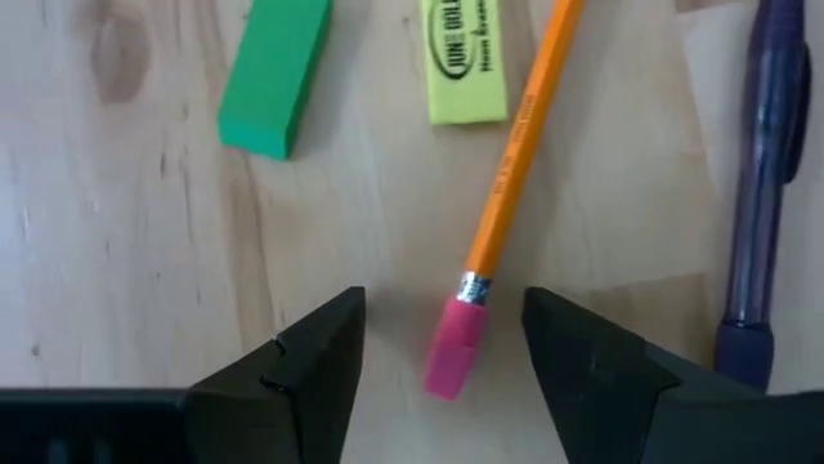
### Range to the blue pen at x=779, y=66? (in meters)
0.11 meters

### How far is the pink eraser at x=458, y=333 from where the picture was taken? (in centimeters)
10 centimeters

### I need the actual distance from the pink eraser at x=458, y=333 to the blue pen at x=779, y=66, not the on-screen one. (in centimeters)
11 centimeters

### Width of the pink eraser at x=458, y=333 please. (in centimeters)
1 centimeter

